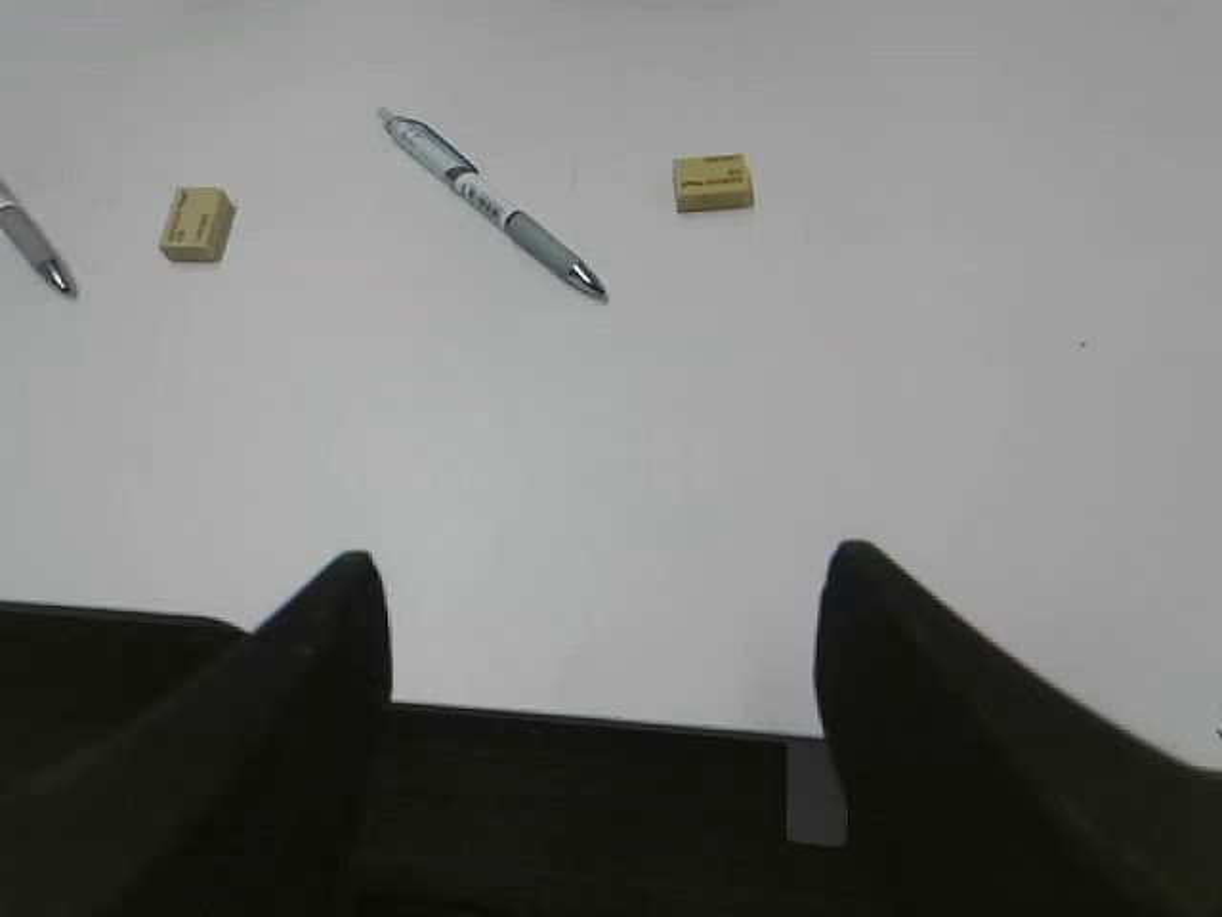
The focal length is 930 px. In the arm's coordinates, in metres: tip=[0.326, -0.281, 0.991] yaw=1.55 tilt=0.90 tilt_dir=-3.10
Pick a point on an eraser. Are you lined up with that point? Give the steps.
Eraser: at (201, 214)
Where the gripper would land, going straight down: (670, 869)
Gap right in the picture ≈ -0.185 m
Gap up in the picture ≈ 0.238 m
Picture right, in the arm's axes = (cos(yaw), sin(yaw)) = (cos(1.55), sin(1.55)) = (0.021, 1.000)
Picture up, in the arm's axes = (-sin(yaw), cos(yaw)) = (-1.000, 0.021)
Move = gap right × picture right + gap up × picture up = -0.185 × (0.021, 1.000) + 0.238 × (-1.000, 0.021) = (-0.242, -0.180) m
Target = tip + move = (0.326, -0.281) + (-0.242, -0.180) = (0.084, -0.461) m
Length of the move = √((-0.242)² + (-0.180)²) = 0.302 m
Lined up (within 0.02 m)? 0.302 ≥ 0.02, so no
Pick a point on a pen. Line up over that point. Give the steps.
Pen: at (417, 138)
Where the gripper would land, going straight down: (670, 869)
Gap right in the picture ≈ -0.095 m
Gap up in the picture ≈ 0.279 m
Picture right, in the arm's axes = (cos(yaw), sin(yaw)) = (cos(1.55), sin(1.55)) = (0.021, 1.000)
Picture up, in the arm's axes = (-sin(yaw), cos(yaw)) = (-1.000, 0.021)
Move = gap right × picture right + gap up × picture up = -0.095 × (0.021, 1.000) + 0.279 × (-1.000, 0.021) = (-0.281, -0.089) m
Target = tip + move = (0.326, -0.281) + (-0.281, -0.089) = (0.045, -0.370) m
Length of the move = √((-0.281)² + (-0.089)²) = 0.295 m
Lined up already (within 0.02 m)? 0.295 ≥ 0.02, so no
